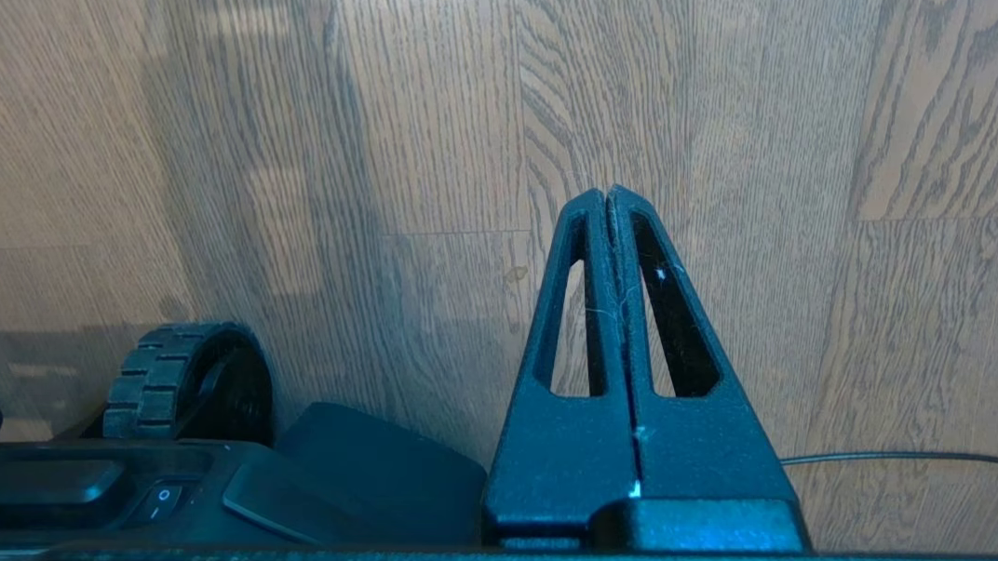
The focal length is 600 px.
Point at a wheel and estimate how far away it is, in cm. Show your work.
Position in the image: (189, 391)
Edges: (117, 378), (271, 383)
Apparent size = √((271 − 117)² + (383 − 378)²) = 154 px
Actual size ≈ 11.8 cm
Depth = focal length × actual size ÷ apparent size = 600 × 11.8 ÷ 154 = 46.0 cm
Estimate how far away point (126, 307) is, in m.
0.542
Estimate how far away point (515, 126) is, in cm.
45.4
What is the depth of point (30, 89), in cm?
45.7
